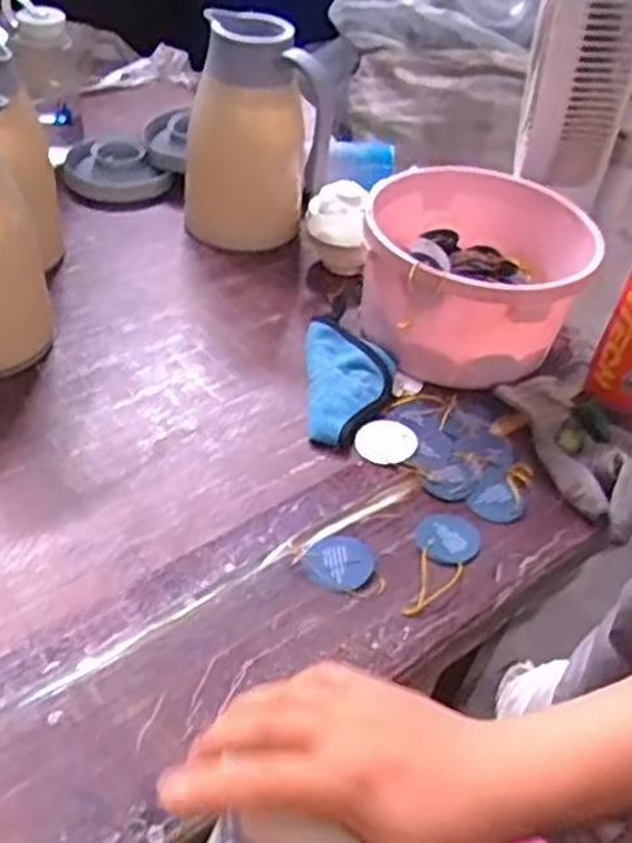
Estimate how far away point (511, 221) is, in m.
0.741
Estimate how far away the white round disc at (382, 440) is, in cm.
72.6
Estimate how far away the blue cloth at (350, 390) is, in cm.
77.1
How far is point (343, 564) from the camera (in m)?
0.623
